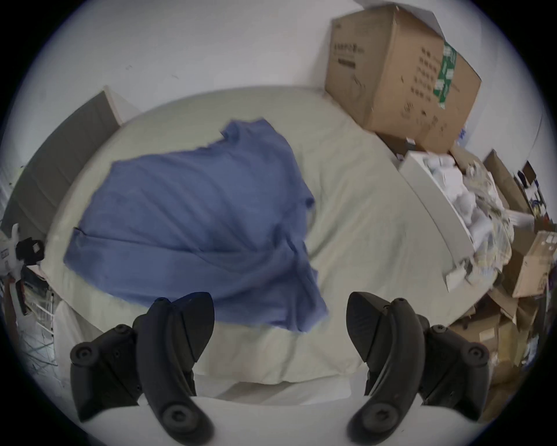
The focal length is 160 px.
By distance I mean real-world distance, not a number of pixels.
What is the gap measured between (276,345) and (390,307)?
6.32 inches

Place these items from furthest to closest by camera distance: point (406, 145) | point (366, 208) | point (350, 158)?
point (406, 145) → point (350, 158) → point (366, 208)

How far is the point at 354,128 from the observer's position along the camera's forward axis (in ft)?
1.53

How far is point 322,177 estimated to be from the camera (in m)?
0.32

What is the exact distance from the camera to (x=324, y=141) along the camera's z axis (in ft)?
1.29

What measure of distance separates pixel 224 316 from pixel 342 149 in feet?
1.42

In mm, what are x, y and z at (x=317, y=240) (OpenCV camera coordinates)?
(60, 26, 245)

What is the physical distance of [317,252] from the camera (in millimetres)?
235

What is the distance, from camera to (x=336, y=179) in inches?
12.48

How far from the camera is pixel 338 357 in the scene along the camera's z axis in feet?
0.51

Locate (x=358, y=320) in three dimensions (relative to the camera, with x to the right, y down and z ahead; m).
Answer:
(0.052, 0.063, 0.087)

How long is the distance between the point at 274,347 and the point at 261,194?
0.23 meters

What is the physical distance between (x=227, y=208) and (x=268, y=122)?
1.092ft

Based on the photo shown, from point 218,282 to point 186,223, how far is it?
0.374 ft

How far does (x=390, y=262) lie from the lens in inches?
8.91

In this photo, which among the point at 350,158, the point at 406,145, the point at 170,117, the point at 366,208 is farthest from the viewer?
the point at 170,117

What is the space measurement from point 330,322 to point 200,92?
123.7 centimetres

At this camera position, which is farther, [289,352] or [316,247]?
[316,247]

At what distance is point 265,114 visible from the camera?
1.572 feet

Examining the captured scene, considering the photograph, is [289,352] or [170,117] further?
[170,117]

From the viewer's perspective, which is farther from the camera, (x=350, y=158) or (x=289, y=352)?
(x=350, y=158)

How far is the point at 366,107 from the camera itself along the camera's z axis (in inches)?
16.80

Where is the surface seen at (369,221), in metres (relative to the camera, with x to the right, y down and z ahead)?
(0.163, -0.003, 0.267)
